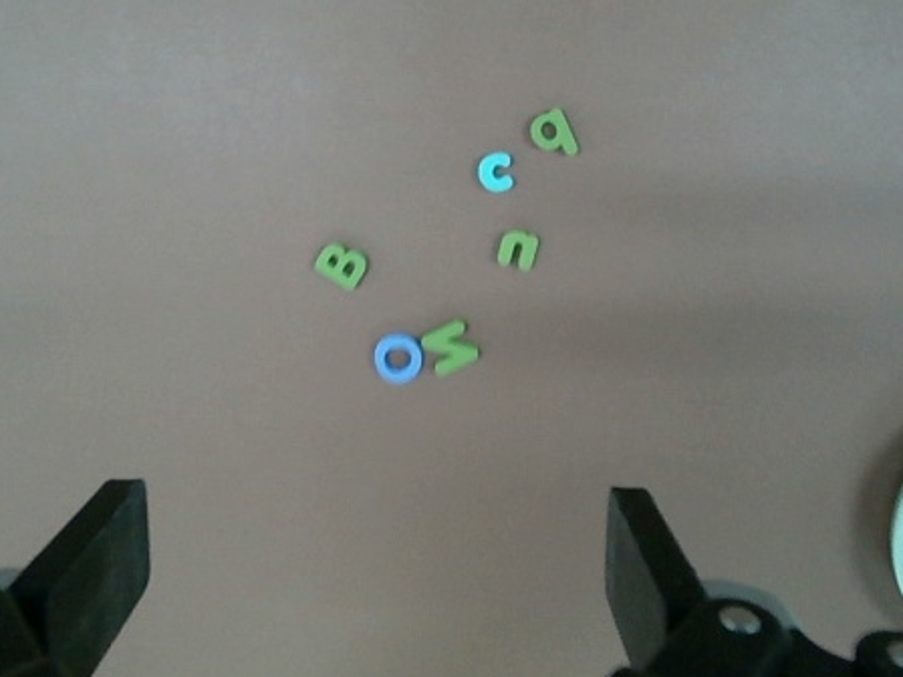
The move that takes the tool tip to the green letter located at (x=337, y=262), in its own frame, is 51 mm to the left, 8 mm up and 369 mm forward.
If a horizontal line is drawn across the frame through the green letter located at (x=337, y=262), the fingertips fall below it.
